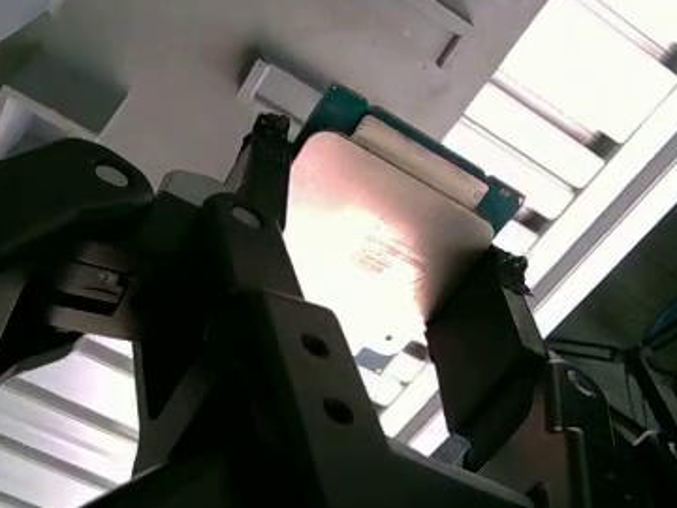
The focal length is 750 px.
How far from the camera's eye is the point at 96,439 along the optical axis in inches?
14.56

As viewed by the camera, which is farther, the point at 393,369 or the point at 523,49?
the point at 393,369

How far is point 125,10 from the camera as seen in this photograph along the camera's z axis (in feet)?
0.848

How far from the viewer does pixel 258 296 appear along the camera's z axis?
0.089 m

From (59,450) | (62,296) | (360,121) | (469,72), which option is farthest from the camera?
(59,450)

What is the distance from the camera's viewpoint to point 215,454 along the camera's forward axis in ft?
0.254

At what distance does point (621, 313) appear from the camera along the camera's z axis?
53.81 inches

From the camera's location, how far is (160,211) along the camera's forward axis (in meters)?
0.111

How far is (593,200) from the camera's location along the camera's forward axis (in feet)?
1.000

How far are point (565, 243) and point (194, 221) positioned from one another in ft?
0.770

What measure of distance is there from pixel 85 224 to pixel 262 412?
3.8 centimetres

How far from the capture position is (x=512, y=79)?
28.0cm

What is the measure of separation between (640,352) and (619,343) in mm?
163

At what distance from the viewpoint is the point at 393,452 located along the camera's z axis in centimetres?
7.7

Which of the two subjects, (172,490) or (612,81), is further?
(612,81)

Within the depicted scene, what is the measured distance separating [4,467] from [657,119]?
1.145 ft

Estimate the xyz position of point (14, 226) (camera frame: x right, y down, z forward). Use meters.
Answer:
(-0.039, -0.003, 0.089)

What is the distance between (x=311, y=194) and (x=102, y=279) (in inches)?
1.83

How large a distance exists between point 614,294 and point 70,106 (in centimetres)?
125.6

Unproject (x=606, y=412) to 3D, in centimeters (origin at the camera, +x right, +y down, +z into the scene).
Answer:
(4.0, 2.4, 11.2)

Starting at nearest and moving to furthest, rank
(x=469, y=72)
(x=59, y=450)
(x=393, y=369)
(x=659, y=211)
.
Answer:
(x=469, y=72) → (x=659, y=211) → (x=393, y=369) → (x=59, y=450)

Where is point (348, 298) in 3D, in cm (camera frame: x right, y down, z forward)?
(0.2, 0.9, 15.0)
